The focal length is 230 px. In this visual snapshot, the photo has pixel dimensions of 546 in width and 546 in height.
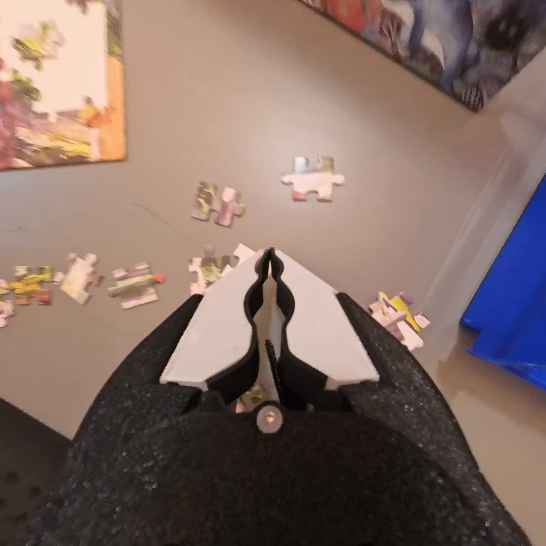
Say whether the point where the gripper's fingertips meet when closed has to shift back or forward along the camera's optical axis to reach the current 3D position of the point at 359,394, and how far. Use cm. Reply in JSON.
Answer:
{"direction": "back", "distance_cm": 9.2}

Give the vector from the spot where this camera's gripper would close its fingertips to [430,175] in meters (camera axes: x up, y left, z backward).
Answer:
(0.061, -0.124, -0.027)

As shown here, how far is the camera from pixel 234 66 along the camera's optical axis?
19.1cm

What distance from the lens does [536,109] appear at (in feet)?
0.568

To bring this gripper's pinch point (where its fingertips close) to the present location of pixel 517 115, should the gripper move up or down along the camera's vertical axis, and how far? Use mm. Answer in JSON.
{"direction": "up", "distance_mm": 105}

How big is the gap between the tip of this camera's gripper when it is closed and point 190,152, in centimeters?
11.8

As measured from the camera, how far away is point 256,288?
10.0 centimetres

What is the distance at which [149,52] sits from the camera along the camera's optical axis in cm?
19.6

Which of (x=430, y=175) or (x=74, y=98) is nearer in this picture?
(x=430, y=175)

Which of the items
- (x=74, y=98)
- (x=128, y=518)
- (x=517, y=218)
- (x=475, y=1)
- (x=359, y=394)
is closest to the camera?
(x=128, y=518)

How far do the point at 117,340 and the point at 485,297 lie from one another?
0.289 m

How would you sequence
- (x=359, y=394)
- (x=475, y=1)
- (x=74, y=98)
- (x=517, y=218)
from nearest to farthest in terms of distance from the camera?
(x=359, y=394) < (x=475, y=1) < (x=517, y=218) < (x=74, y=98)

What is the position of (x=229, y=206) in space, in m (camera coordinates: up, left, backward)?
(0.055, 0.036, -0.191)

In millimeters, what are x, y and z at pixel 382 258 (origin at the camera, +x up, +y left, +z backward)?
(12, -87, -181)

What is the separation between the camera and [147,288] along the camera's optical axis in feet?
0.639

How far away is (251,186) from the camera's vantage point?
19.0cm

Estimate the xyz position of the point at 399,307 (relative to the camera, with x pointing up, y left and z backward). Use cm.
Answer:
(-2.7, -9.9, -17.8)

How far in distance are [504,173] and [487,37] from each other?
0.089m

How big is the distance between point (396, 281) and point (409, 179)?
0.265ft

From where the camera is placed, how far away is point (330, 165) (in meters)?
0.184

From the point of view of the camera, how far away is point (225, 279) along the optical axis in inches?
4.11

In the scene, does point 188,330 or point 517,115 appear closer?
point 188,330

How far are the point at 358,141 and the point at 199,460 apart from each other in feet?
0.706

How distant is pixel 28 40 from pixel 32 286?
21.9 cm

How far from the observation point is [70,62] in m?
0.201

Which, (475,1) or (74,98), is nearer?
(475,1)

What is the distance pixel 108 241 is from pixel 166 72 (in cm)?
15.3
